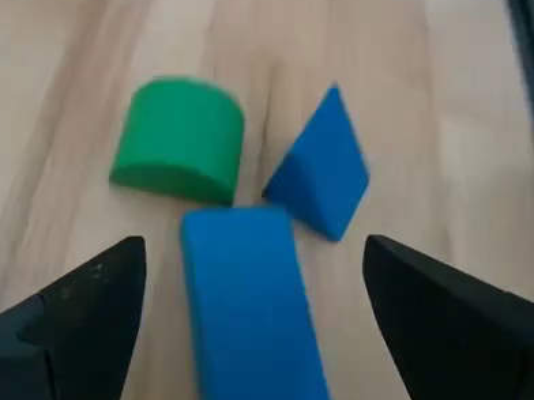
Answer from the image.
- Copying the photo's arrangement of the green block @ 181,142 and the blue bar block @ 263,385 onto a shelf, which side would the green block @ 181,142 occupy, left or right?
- left
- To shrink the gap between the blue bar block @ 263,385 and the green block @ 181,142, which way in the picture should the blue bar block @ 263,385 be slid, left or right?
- left
